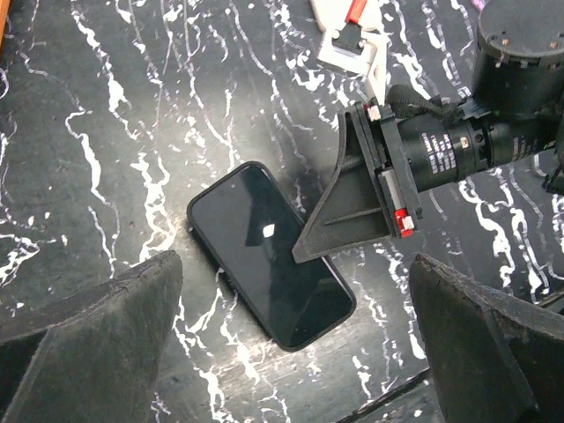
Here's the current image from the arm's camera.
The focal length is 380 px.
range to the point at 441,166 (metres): 0.260
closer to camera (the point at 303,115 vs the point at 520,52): point at 520,52
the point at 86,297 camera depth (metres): 0.099
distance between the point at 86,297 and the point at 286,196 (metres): 0.268
